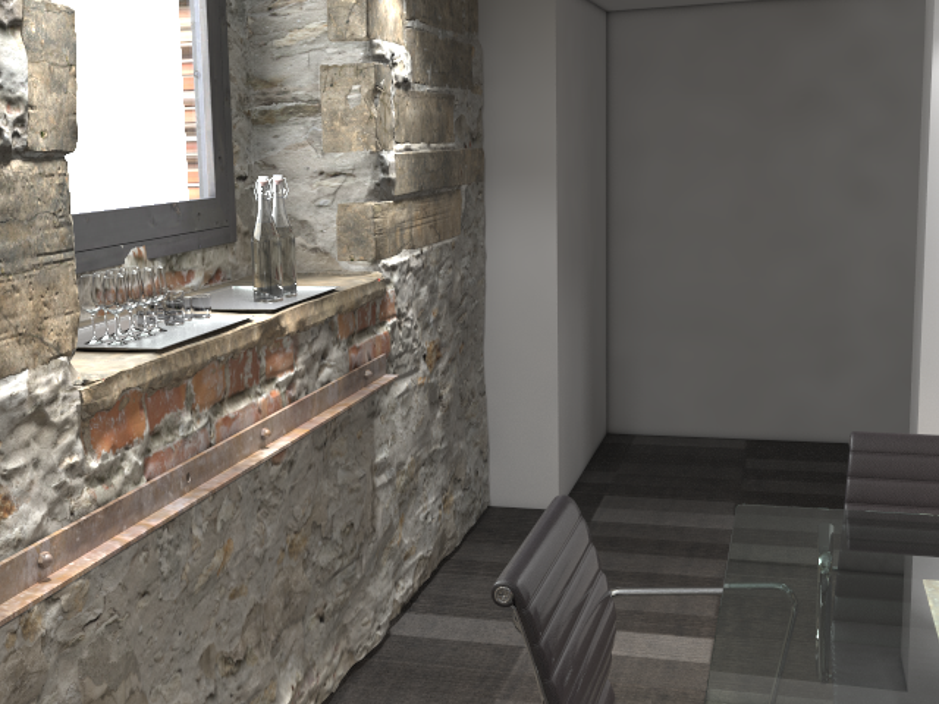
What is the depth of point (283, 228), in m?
3.189
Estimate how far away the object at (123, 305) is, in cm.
258.0
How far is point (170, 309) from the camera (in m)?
2.753
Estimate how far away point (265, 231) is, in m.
3.102
